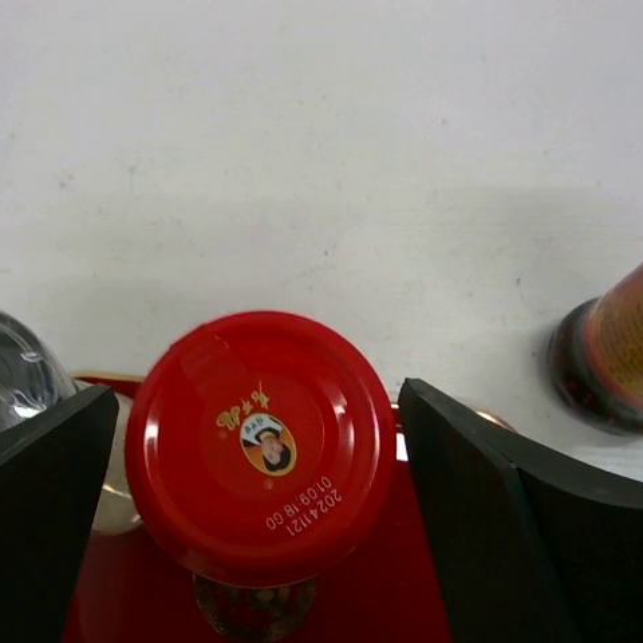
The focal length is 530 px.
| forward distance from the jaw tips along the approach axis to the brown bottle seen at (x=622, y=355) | 37 millimetres |
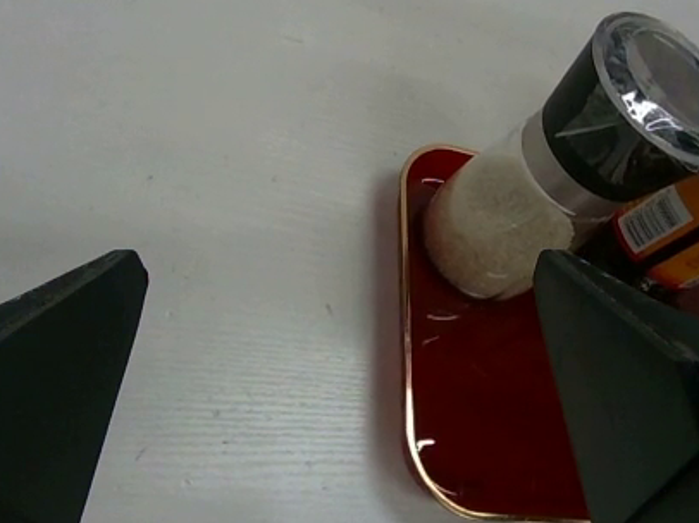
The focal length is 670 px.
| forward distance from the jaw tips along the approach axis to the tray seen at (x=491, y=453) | 11 millimetres |
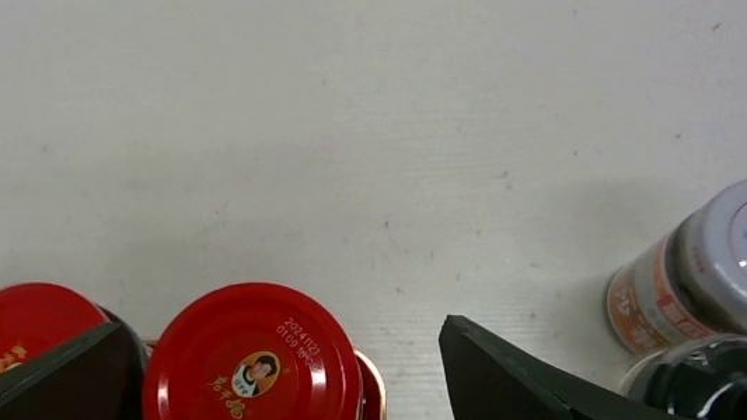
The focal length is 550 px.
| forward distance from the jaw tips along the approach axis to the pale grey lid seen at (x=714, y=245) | 55 millimetres |
